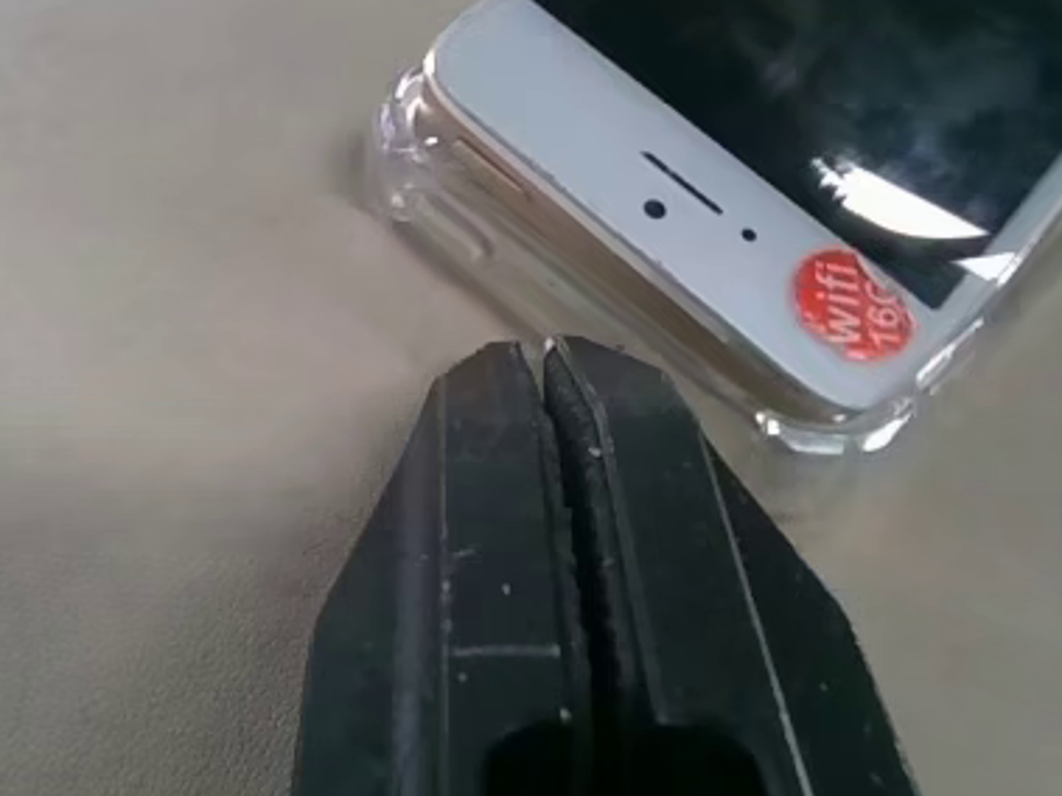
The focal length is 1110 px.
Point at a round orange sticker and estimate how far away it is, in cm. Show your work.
Position in the image: (850, 306)
Opposite edges: (801, 263), (895, 351)
Size in pixels = √((895 − 801)² + (351 − 263)²) = 129 px
Actual size ≈ 1.2 cm
Distance from the camera = focal length × actual size ÷ size in pixels = 1110 × 1.2 ÷ 129 = 10.3 cm
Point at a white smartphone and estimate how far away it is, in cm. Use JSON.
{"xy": [839, 63], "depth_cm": 11.9}
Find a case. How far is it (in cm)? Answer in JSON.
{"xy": [564, 284], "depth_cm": 10.9}
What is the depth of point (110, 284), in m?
0.107
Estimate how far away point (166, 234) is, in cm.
11.1
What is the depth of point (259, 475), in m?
0.099
